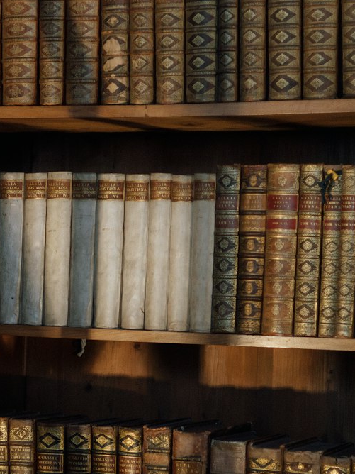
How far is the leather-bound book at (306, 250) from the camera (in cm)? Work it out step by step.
Opposite edges: (313, 164), (305, 336)
Real span: about 29.9 cm
Span in the image = sqrt((313 - 305)^2 + (336 - 164)^2) = 172 px
Focal length: about 1150 px
Depth = focal length * real span / span in the image = 1150 * 29.9 / 172 = 199.9 cm
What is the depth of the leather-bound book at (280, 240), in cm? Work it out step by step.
Opposite edges: (284, 164), (277, 335)
Real span: about 30.0 cm
Span in the image = sqrt((284 - 277)^2 + (335 - 164)^2) = 171 px
Depth = focal length * real span / span in the image = 1150 * 30.0 / 171 = 201.8 cm
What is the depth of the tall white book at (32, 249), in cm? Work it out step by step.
Opposite edges: (36, 172), (31, 324)
Real span: about 28.5 cm
Span in the image = sqrt((36 - 31)^2 + (324 - 172)^2) = 152 px
Depth = focal length * real span / span in the image = 1150 * 28.5 / 152 = 215.6 cm
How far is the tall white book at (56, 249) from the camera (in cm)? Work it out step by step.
Opposite edges: (59, 172), (55, 326)
Real span: about 28.8 cm
Span in the image = sqrt((59 - 55)^2 + (326 - 172)^2) = 154 px
Depth = focal length * real span / span in the image = 1150 * 28.8 / 154 = 215.1 cm
